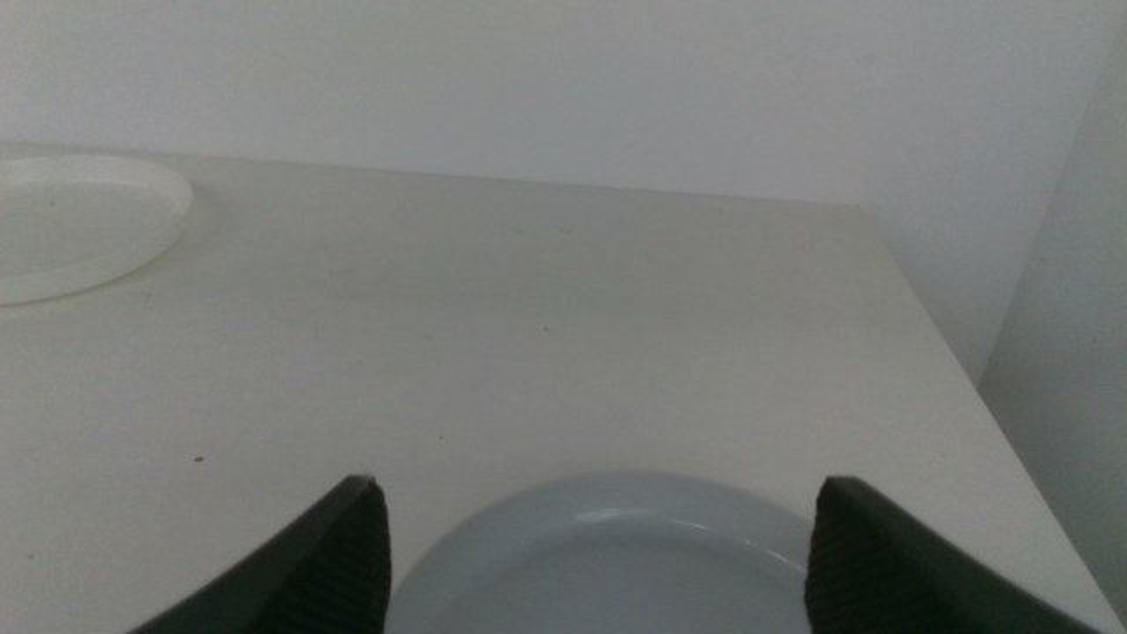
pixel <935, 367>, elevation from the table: 0.0 cm
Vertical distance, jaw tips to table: 14.7 cm
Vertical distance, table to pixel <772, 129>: 5.8 cm
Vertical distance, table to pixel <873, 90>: 9.2 cm
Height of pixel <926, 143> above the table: 5.6 cm
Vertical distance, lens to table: 23.5 cm
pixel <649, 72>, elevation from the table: 9.5 cm
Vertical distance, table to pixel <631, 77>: 9.0 cm
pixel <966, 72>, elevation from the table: 10.9 cm
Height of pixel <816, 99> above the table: 8.3 cm
